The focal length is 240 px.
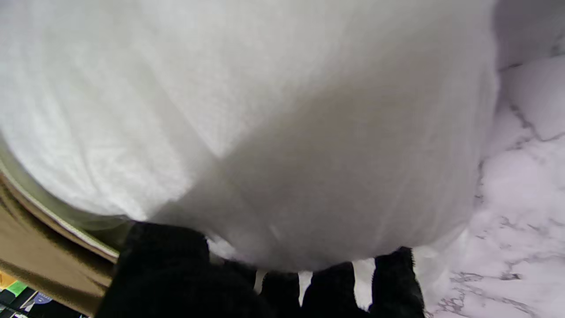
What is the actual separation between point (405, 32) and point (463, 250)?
173mm

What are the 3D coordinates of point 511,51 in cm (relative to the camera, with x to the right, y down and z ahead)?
(9.1, -4.5, 9.2)

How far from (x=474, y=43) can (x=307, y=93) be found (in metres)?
0.059

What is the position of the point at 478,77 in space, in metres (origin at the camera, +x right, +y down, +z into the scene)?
(0.073, -0.033, 0.087)

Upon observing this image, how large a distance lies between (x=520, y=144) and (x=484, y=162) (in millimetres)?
16

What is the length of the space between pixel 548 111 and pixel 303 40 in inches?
4.36

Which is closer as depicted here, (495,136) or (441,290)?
(495,136)

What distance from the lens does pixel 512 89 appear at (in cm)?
9.9

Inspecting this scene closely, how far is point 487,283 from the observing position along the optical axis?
192 millimetres

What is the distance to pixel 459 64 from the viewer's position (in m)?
0.082

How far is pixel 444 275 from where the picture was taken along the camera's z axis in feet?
0.666

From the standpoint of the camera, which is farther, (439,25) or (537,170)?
(537,170)

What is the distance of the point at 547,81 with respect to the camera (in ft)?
0.306

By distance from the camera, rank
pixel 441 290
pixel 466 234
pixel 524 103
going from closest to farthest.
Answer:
1. pixel 524 103
2. pixel 466 234
3. pixel 441 290

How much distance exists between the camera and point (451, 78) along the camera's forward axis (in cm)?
8.4

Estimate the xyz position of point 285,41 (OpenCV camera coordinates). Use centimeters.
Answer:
(0.3, -4.1, 7.7)

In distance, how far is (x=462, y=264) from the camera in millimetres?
187

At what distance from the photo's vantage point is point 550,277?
164 mm

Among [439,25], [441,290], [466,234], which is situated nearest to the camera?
[439,25]

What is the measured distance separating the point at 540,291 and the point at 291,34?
0.257 metres

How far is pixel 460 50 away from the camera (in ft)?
0.263

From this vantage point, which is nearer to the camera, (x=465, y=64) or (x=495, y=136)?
(x=465, y=64)

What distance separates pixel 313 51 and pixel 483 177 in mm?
122
